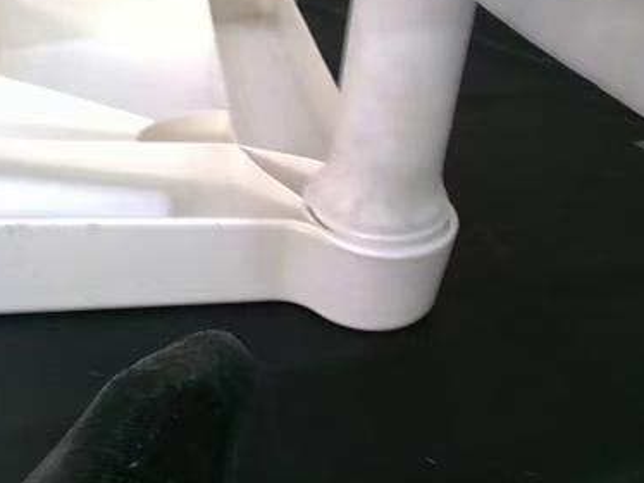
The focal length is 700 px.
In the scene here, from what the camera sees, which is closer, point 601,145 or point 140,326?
point 140,326

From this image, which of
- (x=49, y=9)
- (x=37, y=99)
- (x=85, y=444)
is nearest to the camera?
(x=85, y=444)

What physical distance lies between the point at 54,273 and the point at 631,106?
0.437 metres

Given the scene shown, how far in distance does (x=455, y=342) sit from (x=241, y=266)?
0.081 m

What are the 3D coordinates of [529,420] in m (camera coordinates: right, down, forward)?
(0.068, 0.059, 0.227)

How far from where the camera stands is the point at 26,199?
0.234 m

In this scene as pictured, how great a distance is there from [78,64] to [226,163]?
0.154 metres

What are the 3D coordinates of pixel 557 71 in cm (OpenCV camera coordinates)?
(18.8, -13.5, 55.0)

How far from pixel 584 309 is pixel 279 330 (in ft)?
0.406

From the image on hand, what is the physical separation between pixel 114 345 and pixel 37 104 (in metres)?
0.105

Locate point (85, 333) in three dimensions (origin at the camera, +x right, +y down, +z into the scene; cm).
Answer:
(-7.5, 3.0, 24.2)

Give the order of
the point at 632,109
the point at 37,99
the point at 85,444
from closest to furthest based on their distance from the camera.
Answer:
the point at 85,444
the point at 37,99
the point at 632,109

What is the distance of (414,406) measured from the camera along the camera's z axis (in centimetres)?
22.9

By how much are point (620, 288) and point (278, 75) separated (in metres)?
0.214

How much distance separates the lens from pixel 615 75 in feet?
1.721

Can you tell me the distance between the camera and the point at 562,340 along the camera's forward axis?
0.261 metres

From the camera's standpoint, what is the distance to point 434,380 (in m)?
0.239

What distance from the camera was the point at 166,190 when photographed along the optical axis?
0.250 meters

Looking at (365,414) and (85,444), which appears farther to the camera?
(365,414)

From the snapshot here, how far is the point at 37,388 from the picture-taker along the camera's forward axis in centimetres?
22.4

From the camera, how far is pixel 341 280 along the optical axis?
9.51 inches

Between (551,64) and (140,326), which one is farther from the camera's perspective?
(551,64)

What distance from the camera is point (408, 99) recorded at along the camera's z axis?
21.4cm
